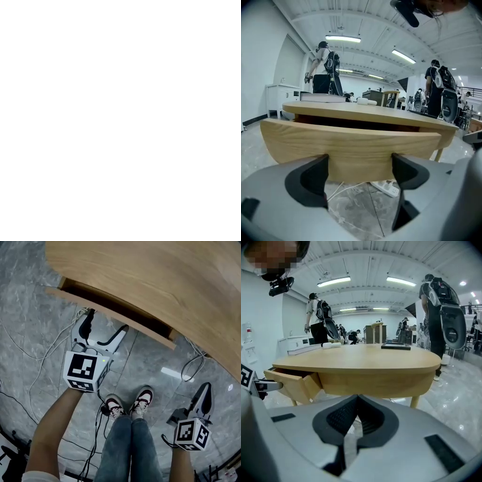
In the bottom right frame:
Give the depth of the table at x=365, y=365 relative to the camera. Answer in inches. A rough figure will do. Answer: Approx. 7in
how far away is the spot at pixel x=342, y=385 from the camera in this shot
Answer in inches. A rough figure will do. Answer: Approx. 9in
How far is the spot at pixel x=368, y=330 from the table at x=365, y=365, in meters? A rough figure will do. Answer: Approx. 1.47m
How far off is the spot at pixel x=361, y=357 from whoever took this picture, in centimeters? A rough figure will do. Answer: Approx. 23cm
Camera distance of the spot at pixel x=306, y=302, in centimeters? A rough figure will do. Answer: Approx. 231cm
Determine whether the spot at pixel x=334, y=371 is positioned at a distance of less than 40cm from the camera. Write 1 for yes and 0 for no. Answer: 1
